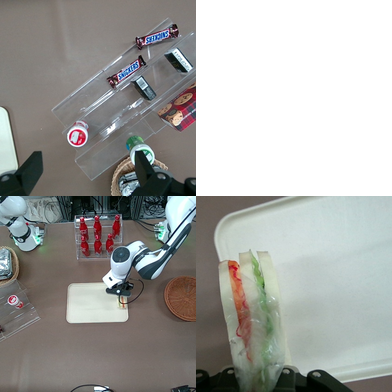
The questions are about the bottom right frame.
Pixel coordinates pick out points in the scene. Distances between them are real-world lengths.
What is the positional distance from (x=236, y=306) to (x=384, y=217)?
0.229 meters

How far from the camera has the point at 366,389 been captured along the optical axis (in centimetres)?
28.2

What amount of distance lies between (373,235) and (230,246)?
193mm

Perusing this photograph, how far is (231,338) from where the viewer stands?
117mm

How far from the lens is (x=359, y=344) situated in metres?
0.270

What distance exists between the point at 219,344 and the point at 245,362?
181 millimetres

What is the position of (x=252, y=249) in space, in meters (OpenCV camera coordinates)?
(-0.058, -0.063, 0.247)

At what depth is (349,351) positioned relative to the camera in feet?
0.888

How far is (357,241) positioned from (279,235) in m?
0.103

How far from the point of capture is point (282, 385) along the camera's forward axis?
99 mm

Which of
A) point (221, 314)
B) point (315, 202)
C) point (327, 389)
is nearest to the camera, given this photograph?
point (327, 389)

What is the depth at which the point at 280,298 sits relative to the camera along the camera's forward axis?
0.257 m

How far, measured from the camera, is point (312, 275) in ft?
0.836

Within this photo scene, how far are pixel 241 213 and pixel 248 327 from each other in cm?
18.5

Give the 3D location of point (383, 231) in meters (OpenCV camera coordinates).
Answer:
(0.117, -0.081, 0.249)

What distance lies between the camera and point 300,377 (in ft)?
0.376

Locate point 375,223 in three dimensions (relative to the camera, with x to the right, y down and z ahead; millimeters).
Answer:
(106, -92, 248)

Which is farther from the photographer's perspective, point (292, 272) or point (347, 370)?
point (347, 370)

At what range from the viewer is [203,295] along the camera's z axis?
0.845 ft

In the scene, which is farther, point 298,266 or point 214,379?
point 298,266

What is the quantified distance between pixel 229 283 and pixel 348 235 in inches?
7.32

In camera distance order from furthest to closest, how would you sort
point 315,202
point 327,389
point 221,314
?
point 221,314 → point 315,202 → point 327,389

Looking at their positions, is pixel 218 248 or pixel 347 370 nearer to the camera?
pixel 218 248
